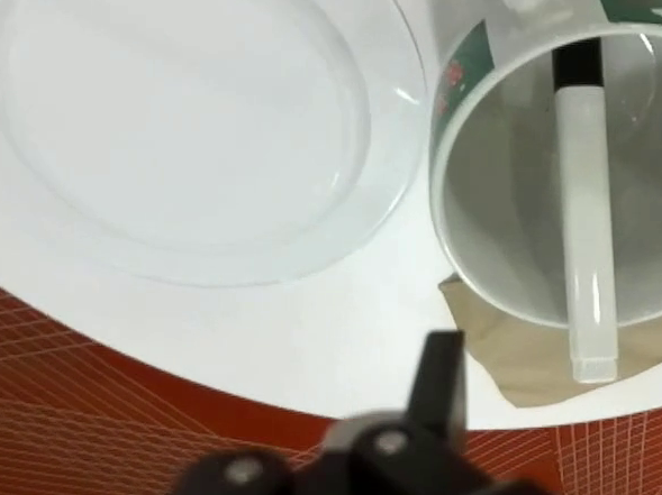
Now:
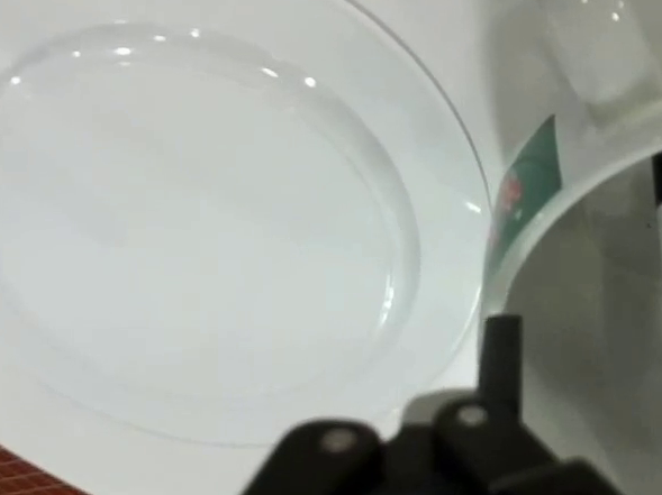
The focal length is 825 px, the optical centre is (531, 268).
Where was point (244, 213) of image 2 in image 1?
[229, 89]
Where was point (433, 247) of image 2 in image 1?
[380, 122]
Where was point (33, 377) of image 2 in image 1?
[36, 224]
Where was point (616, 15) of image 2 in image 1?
out of view
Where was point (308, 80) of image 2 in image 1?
out of view
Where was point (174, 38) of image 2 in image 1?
out of view
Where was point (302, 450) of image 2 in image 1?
on the gripper
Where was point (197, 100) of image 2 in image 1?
out of view
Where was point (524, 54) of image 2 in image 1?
out of view
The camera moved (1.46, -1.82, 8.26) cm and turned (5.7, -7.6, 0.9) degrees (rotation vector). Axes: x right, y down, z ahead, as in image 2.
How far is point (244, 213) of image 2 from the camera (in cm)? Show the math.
In image 1: (229, 89)
Lens distortion: small
With the camera's turn undone = (229, 89) rotated by (-5.7, 7.6, -0.9) degrees = (350, 182)
Shift in x = 350 - 244 = 106 px
Pixels from centre = 350 - 531 = -181 px
Depth = (focal length · move right - pixels from centre · move ahead) / shift = (825 · 1.46 - (-181) · 8.26) / 106 = (1204.5 - (-1495.06)) / 106 = 2699.56 / 106 = 25.5 cm
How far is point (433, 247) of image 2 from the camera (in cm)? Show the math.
In image 1: (380, 122)
Lens distortion: small
With the camera's turn undone = (380, 122) rotated by (-5.7, 7.6, -0.9) degrees = (491, 209)
Shift in x = 491 - 433 = 58 px
Pixels from centre = 491 - 531 = -40 px
Depth = (focal length · move right - pixels from centre · move ahead) / shift = (825 · 1.46 - (-40) · 8.26) / 58 = (1204.5 - (-330.4)) / 58 = 1534.9 / 58 = 26.5 cm
